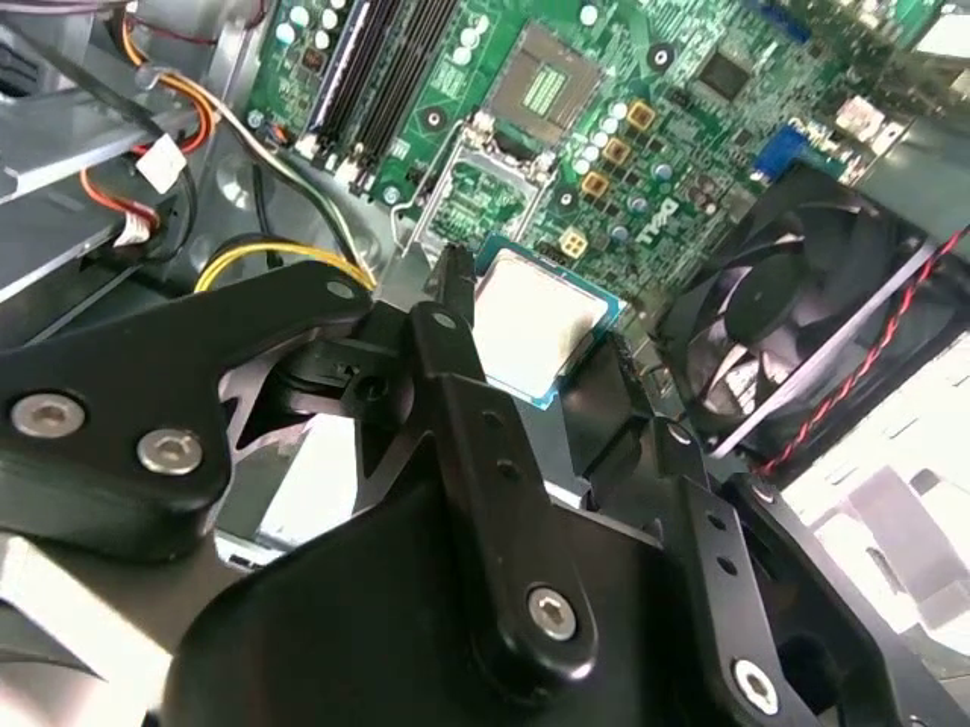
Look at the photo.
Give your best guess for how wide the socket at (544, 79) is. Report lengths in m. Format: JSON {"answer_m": 0.041}
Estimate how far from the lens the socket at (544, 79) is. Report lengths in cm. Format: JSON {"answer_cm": 27.2}
